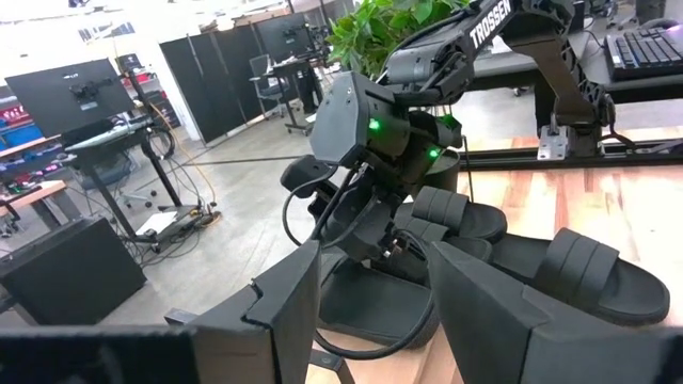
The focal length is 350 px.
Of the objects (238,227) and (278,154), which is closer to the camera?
(238,227)

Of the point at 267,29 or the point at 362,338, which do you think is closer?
the point at 362,338

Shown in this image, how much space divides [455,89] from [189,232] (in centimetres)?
316.5

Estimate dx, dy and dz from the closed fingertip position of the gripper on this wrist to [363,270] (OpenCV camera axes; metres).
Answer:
(0.015, 0.083, 0.361)

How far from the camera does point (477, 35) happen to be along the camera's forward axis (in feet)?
1.12

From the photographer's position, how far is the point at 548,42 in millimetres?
502

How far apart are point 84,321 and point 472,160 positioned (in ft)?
8.01

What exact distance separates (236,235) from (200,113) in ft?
10.10

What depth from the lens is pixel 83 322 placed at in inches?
82.43

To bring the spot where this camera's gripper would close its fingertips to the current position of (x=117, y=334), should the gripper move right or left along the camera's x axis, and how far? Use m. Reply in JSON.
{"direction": "left", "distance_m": 0.033}

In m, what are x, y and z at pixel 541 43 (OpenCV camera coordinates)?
(0.291, -0.225, 0.507)

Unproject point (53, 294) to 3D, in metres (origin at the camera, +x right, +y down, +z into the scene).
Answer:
(-1.679, 0.576, 1.973)

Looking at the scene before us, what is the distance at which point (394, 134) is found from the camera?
11.69 inches

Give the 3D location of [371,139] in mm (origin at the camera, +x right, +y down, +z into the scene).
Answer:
(22, -46, 282)

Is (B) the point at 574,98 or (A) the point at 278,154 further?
(A) the point at 278,154

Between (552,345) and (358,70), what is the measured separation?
634mm

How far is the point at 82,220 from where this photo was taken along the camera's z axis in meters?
2.32

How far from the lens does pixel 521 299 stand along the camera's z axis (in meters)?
0.07

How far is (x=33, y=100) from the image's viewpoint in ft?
7.38

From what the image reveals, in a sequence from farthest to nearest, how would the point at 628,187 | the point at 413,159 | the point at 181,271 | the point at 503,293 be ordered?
1. the point at 181,271
2. the point at 628,187
3. the point at 413,159
4. the point at 503,293

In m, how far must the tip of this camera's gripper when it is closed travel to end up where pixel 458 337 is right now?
0.03

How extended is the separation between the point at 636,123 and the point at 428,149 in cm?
79.3

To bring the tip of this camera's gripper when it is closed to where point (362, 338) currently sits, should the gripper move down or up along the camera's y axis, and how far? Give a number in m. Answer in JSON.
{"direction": "down", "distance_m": 0.146}

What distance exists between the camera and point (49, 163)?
259.6 cm

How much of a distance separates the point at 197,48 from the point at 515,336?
18.944ft

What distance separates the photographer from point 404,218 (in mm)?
504

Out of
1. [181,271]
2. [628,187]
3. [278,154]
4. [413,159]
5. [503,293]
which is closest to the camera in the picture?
[503,293]
